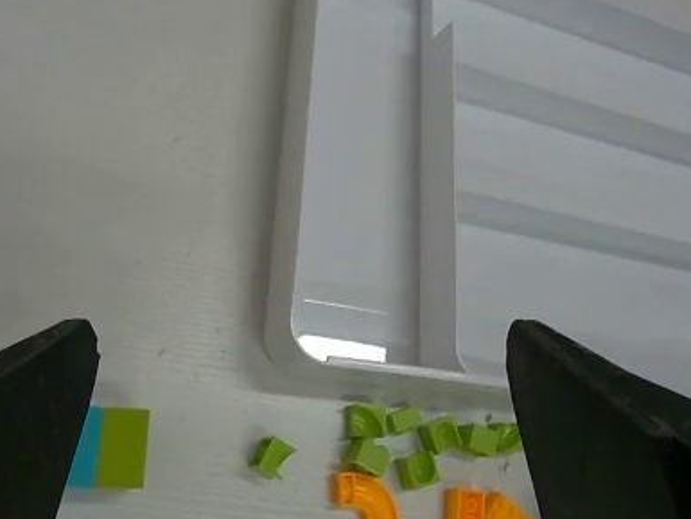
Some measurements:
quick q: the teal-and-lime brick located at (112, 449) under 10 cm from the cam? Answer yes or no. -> No.
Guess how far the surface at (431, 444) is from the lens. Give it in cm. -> Roughly 35.6 cm.
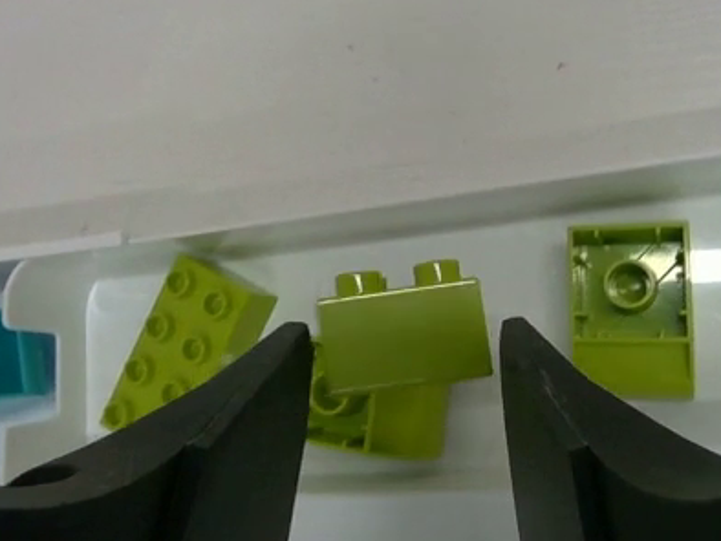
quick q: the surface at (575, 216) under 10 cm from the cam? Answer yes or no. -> No.
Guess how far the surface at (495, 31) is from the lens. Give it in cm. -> Roughly 23.4 cm.
